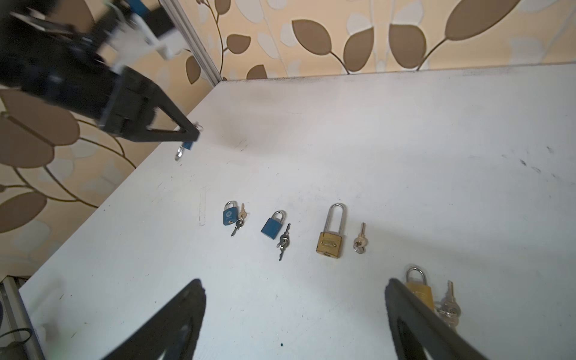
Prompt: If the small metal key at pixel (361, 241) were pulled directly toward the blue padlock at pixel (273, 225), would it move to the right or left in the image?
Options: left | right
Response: left

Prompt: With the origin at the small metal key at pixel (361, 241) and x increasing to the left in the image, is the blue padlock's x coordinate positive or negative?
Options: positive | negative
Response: positive

